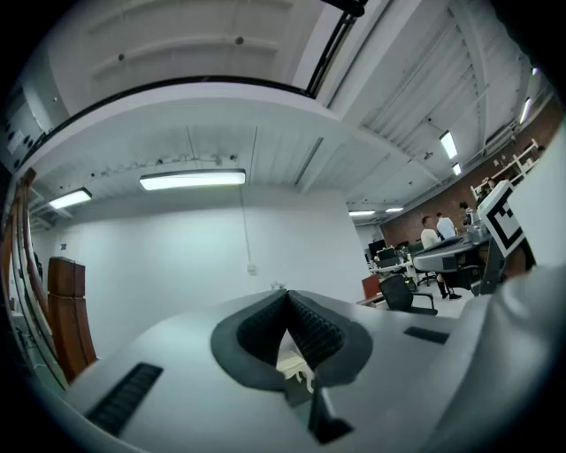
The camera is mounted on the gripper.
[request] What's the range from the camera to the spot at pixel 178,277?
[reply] 1.27 m
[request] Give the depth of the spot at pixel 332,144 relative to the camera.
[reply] 1.47 m
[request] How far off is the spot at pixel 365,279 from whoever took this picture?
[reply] 2.05 m
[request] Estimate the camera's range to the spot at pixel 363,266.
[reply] 2.17 m
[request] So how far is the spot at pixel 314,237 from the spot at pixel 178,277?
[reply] 1.95 m
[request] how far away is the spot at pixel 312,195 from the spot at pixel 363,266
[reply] 1.63 m
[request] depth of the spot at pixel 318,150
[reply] 1.69 m
